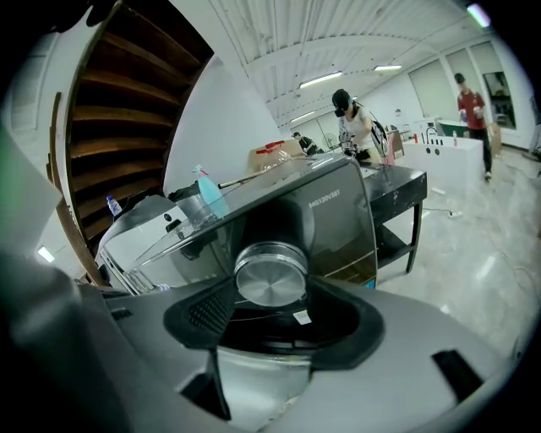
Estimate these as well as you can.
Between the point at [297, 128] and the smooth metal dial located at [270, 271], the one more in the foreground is the smooth metal dial located at [270, 271].
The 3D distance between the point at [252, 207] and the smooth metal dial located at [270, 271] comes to 5.2 centimeters.
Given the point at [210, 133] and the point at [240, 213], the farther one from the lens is the point at [210, 133].
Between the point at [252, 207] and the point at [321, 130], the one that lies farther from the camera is the point at [321, 130].
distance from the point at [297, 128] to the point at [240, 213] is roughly 686.2 centimeters
